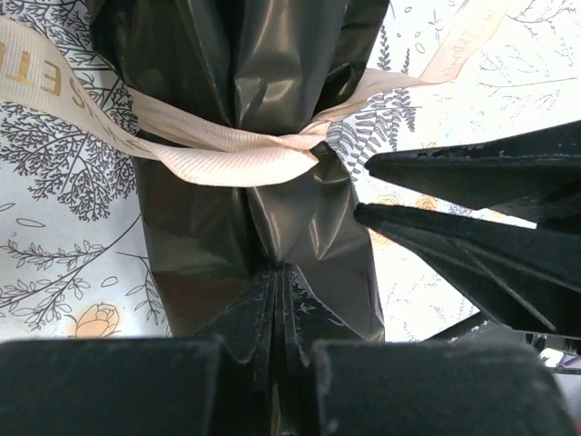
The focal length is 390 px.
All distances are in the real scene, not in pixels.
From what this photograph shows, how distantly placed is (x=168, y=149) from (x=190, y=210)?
3.2cm

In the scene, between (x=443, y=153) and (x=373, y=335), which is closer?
(x=443, y=153)

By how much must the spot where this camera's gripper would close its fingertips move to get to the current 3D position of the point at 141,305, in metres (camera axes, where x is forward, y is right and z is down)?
(0.027, -0.064, 0.020)

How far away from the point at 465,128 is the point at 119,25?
0.783 feet

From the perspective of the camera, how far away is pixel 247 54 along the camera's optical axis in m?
0.097

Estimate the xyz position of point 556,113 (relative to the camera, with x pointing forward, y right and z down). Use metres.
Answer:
(0.345, 0.235, -0.093)

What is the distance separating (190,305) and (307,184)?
0.066 meters

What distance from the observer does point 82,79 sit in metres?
0.140

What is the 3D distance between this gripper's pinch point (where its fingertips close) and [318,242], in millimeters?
18

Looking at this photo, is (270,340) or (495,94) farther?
(495,94)

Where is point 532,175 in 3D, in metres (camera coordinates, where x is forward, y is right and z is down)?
(0.122, 0.075, -0.013)

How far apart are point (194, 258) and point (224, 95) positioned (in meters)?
0.065

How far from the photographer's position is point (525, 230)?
11.2cm

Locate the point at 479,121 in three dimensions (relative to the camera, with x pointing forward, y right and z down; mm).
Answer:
(285, 138, -70)

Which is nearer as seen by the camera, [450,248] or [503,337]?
[450,248]

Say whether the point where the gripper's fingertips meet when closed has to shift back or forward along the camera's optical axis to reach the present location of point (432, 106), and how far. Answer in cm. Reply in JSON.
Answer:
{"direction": "forward", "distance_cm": 10.2}

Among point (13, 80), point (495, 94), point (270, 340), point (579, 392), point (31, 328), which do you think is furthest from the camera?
point (579, 392)

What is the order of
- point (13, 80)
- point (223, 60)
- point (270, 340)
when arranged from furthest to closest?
point (13, 80) > point (223, 60) > point (270, 340)

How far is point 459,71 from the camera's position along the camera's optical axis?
0.832ft

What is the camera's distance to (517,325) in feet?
0.477

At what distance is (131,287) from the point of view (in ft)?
0.561

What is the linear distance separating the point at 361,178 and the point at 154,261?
0.130 metres

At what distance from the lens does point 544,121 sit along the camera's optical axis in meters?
0.337

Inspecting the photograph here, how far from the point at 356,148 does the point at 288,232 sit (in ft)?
0.367

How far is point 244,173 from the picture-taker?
108 mm

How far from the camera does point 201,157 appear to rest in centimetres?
10.5

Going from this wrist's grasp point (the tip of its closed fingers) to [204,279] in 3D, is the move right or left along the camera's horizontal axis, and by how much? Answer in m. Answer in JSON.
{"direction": "left", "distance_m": 0.028}
